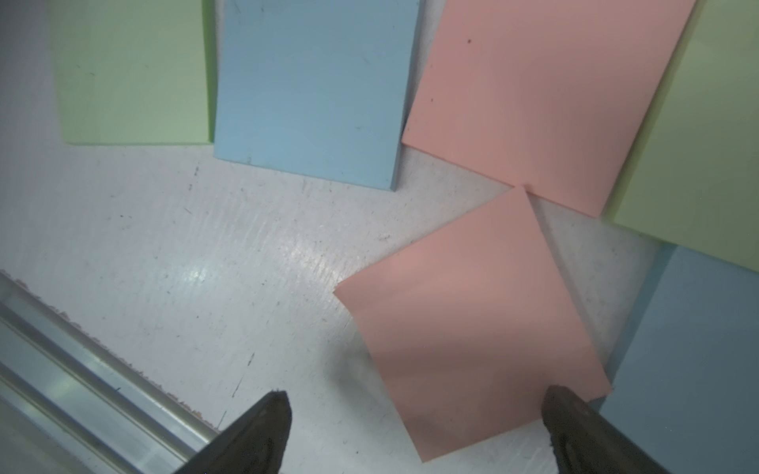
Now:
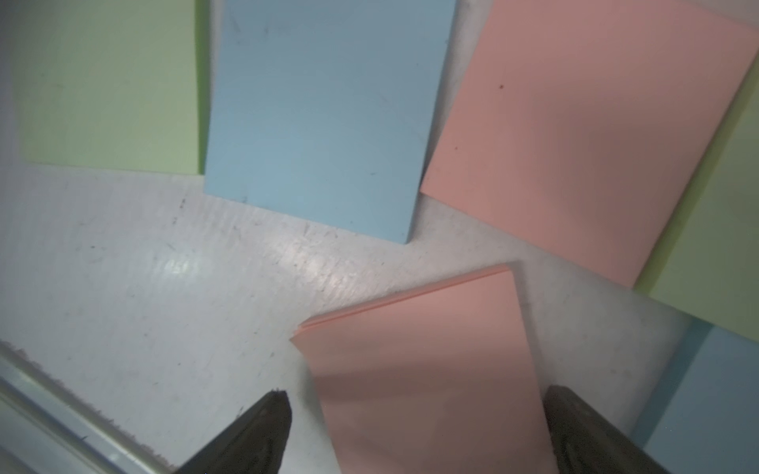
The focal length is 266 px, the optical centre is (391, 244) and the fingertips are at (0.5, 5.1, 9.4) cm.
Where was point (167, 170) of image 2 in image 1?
[182, 140]
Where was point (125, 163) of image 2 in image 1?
[147, 137]
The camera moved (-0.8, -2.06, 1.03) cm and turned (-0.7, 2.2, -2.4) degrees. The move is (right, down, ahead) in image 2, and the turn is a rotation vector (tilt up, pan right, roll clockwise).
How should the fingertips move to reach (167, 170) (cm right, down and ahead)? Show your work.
Match in image 1: (182, 140)
Lens distortion: small
With the camera's turn undone = (182, 140) rotated by (0.7, -2.2, 2.4) degrees = (169, 124)
Shift in y = 124 − 170 = -46 px
Pixels from centre = 124 − 244 = -120 px
Depth = (focal length × move down − pixels from centre × move ahead) / shift = (266 × (-2.06) − (-120) × 1.03) / (-46) = (-547.96 − (-123.6)) / (-46) = -424.36 / (-46) = 9.2 cm
Right of the camera ≈ -7.8 cm
Down from the camera ≈ -2.4 cm
Offset = (right, down, depth) − fingertips = (-7.8, -2.4, 9.2) − (0.5, 5.1, 9.4) = (-8.3, -7.5, -0.2) cm
If I closed now, would that point be between the fingertips? no
